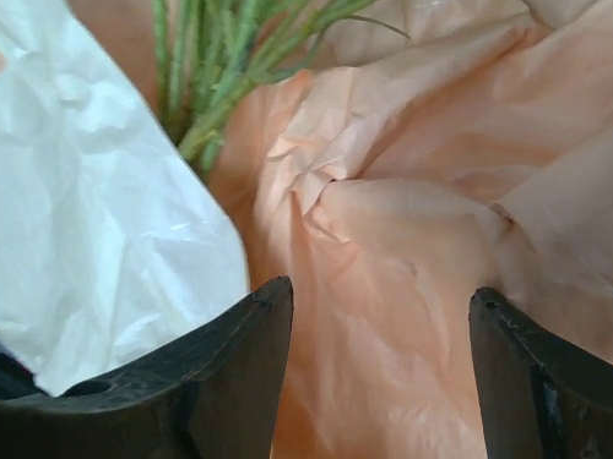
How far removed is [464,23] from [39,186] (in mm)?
247

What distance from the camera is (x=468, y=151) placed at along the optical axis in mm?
171

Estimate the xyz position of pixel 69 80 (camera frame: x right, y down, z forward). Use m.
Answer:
(-0.092, -0.059, 0.225)

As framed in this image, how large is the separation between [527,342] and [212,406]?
57 millimetres

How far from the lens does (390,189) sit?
16.7 cm

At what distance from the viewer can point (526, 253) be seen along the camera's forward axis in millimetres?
152

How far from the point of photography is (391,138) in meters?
0.17

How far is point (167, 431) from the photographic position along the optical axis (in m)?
0.07

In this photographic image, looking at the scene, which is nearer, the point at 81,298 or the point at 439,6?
the point at 439,6

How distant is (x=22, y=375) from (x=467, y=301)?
1.210 feet

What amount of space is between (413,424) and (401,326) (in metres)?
0.04

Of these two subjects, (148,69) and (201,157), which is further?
(148,69)

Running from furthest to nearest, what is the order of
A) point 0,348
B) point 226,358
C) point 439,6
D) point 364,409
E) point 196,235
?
point 0,348 > point 196,235 > point 364,409 > point 439,6 > point 226,358

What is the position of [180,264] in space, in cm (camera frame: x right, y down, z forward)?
(-4.9, 1.4, 22.4)

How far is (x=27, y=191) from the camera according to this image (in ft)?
1.05

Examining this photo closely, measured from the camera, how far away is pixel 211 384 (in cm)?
8.7

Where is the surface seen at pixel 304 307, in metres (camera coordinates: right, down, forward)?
(0.000, 0.029, 0.196)

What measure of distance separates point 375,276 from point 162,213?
0.09 m

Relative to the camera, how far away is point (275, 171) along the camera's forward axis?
0.654 feet

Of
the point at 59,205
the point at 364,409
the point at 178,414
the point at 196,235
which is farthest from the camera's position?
the point at 59,205

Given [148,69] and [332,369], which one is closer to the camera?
[332,369]

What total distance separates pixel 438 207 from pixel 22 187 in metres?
0.26

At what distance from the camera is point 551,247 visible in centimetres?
14.9
